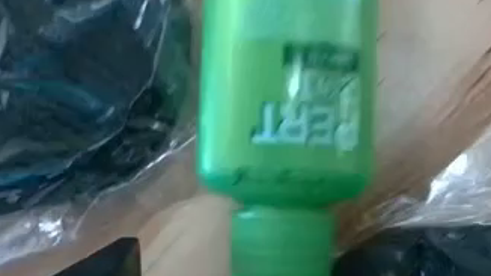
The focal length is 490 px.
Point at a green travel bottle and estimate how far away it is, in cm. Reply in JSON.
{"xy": [288, 74], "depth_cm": 9.4}
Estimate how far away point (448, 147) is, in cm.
11.9
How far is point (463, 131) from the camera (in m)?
0.119
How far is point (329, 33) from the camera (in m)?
0.095
